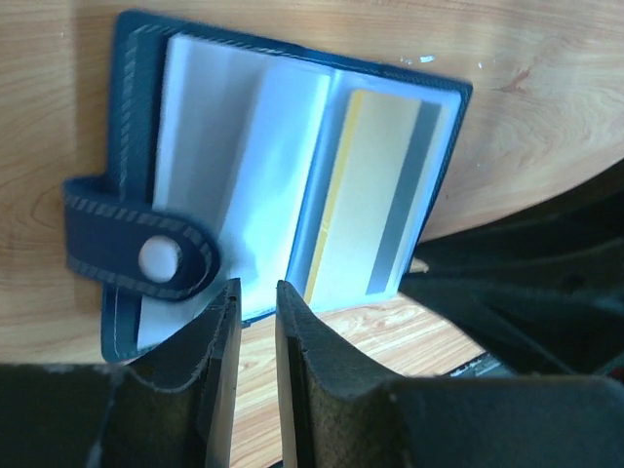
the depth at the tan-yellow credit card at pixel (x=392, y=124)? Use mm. 157 millimeters
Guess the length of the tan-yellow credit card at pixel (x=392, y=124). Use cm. 8.7 centimeters
